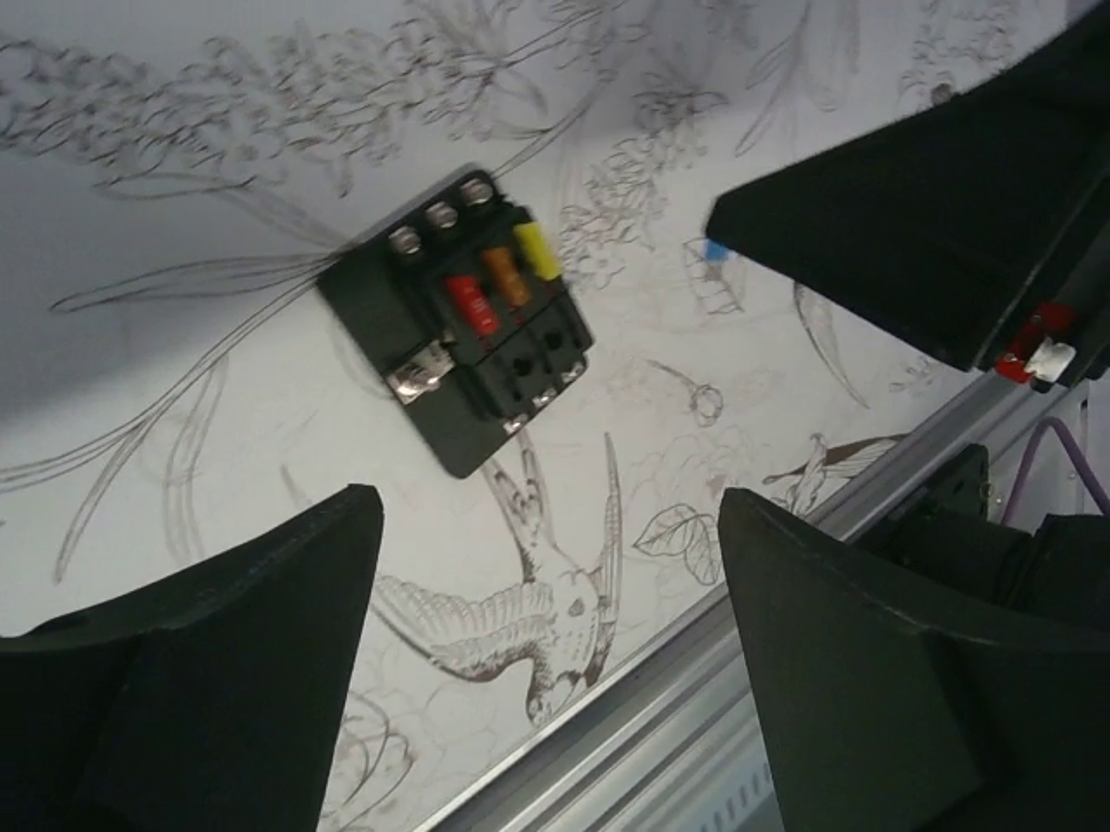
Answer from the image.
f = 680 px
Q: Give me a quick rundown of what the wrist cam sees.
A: A small black fuse block with red, orange and yellow fuses sits on a white surface printed with plant and bird line drawings. Dark gripper fingers come in from the lower left, lower right and upper right. A silver metal rail runs diagonally across the lower right, with some black hardware and a purple cable near the right edge.
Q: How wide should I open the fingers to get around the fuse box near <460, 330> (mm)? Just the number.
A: 69
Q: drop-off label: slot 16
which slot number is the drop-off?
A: slot 16
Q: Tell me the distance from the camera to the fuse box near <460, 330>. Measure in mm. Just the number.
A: 214
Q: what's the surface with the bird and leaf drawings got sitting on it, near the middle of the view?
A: A black fuse block with colored fuses is sitting on it.
